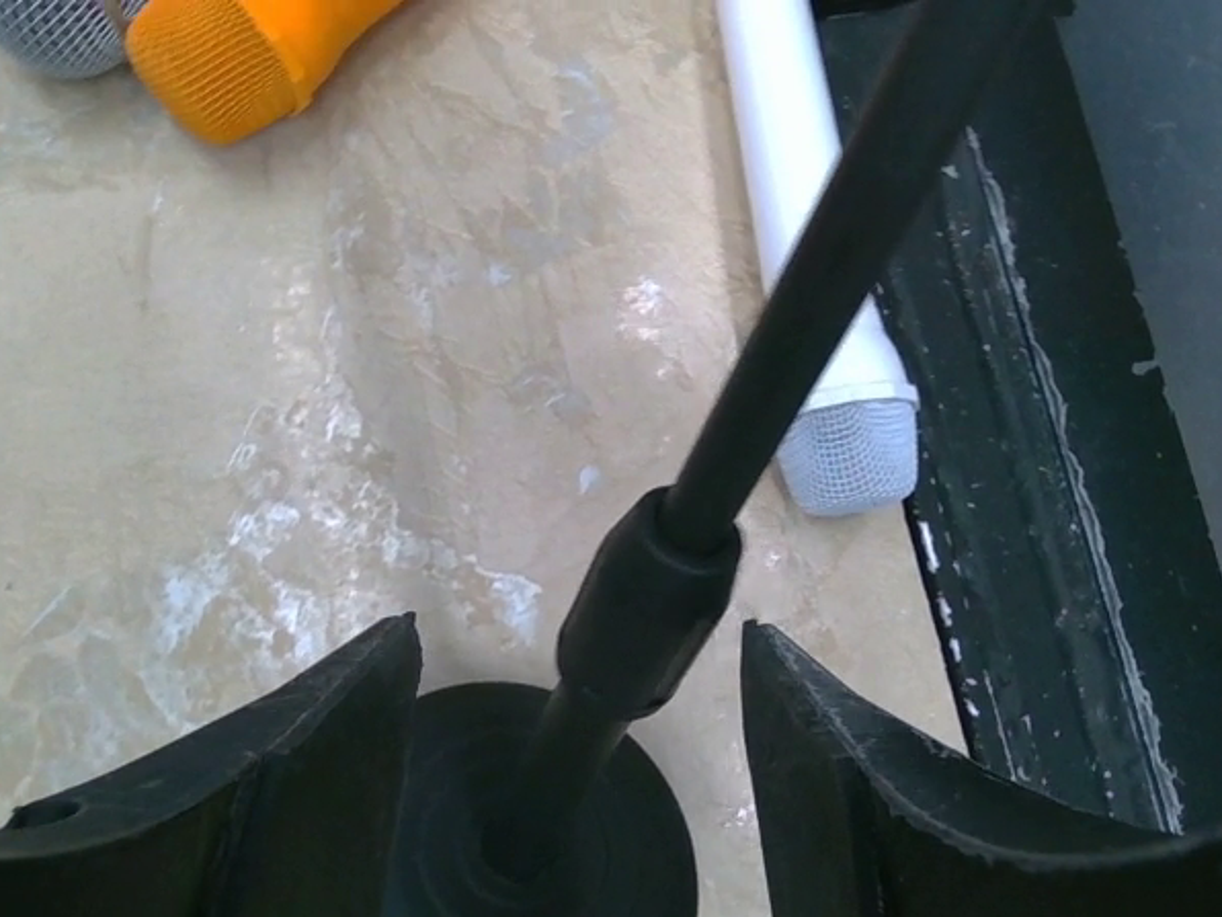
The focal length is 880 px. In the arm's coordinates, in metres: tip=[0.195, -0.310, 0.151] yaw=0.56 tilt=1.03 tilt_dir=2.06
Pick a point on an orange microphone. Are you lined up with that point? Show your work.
Orange microphone: at (234, 60)
Spot straight below the gripper: (579, 644)
Error right in the picture ≈ -0.098 m
Error up in the picture ≈ 0.170 m
Picture right, in the arm's axes = (cos(yaw), sin(yaw)) = (cos(0.56), sin(0.56)) = (0.847, 0.531)
Picture up, in the arm's axes = (-sin(yaw), cos(yaw)) = (-0.531, 0.847)
Move = error right * picture right + error up * picture up = -0.098 * (0.847, 0.531) + 0.170 * (-0.531, 0.847) = (-0.173, 0.092) m
Goal = tip + move = (0.195, -0.310) + (-0.173, 0.092) = (0.022, -0.218) m
Length of the move = sqrt((-0.173)^2 + 0.092^2) = 0.196 m
Lined up (within 0.02 m)? 0.196 >= 0.02, so no
